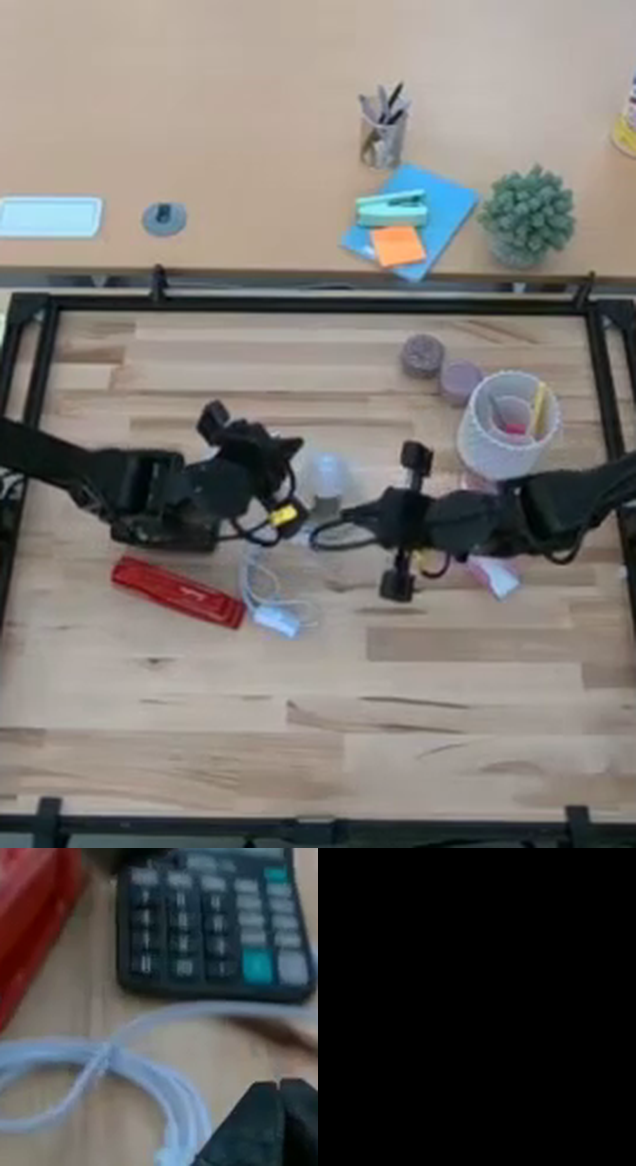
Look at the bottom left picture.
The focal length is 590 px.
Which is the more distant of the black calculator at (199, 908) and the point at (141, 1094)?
the black calculator at (199, 908)
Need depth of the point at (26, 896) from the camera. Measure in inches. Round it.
12 inches
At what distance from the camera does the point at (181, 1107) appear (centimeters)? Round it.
29 centimeters
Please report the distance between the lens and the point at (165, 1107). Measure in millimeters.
288 millimeters
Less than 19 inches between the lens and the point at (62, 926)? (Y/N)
Y
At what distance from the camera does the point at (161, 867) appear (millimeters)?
378 millimeters
